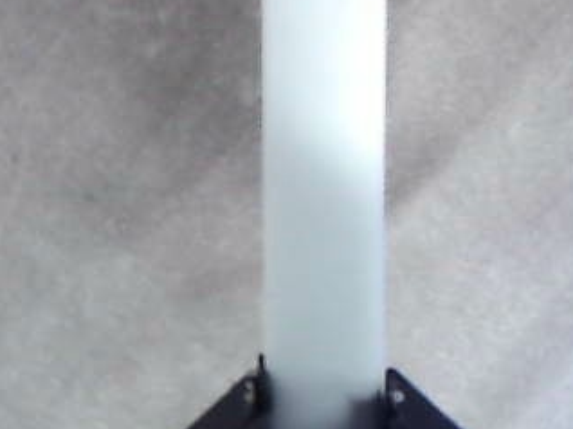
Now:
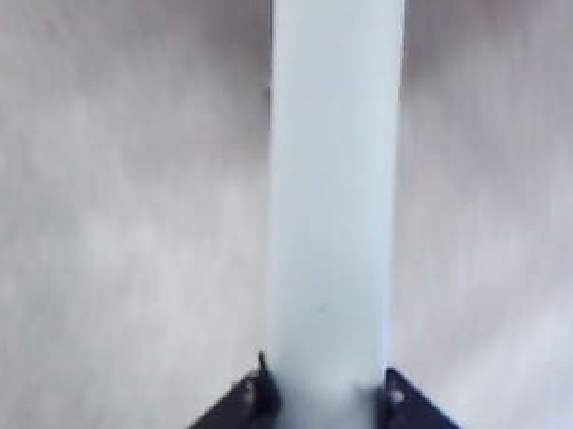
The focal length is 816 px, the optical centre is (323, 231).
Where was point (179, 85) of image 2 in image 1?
[204, 223]
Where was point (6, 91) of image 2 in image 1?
[45, 255]
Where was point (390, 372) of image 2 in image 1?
on the gripper
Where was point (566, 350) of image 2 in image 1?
out of view
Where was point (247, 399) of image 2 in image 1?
on the gripper
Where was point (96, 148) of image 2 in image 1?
[135, 292]
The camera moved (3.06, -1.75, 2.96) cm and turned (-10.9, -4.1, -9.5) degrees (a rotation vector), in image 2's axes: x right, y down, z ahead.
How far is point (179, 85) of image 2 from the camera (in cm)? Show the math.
Same point in image 1: (204, 223)
Lens distortion: small
Without the rotation = (204, 223) rotated by (10.9, 4.1, 9.5) degrees = (277, 52)
Parallax in x = 277 − 179 = 98 px
Pixels from centre = 277 − 323 = -46 px
Depth = (focal length × move right − pixels from centre × move ahead) / parallax = (816 × 3.06 − (-46) × 2.96) / 98 = (2496.96 − (-136.16)) / 98 = 2633.12 / 98 = 26.9 cm
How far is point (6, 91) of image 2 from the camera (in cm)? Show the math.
Same point in image 1: (45, 255)
Lens distortion: small
Without the rotation = (45, 255) rotated by (10.9, 4.1, 9.5) degrees = (117, 59)
Parallax in x = 117 − 6 = 111 px
Pixels from centre = 117 − 323 = -206 px
Depth = (focal length × move right − pixels from centre × move ahead) / parallax = (816 × 3.06 − (-206) × 2.96) / 111 = (2496.96 − (-609.76)) / 111 = 3106.72 / 111 = 28.0 cm
